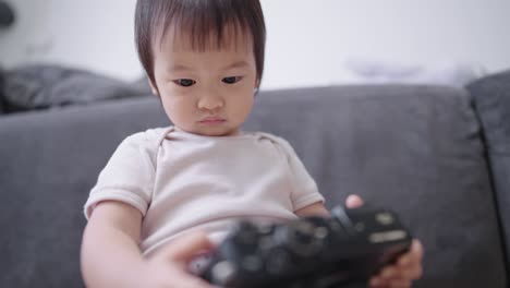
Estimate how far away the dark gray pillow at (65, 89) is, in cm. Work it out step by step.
Endpoints: (0, 110), (147, 93)
Physical span ≈ 34.6 cm
Span in pixels = √((147 − 0)² + (110 − 93)²) = 148 px
Focal length ≈ 430 px
Distance = focal length × physical span ÷ span in pixels = 430 × 34.6 ÷ 148 = 100.5 cm
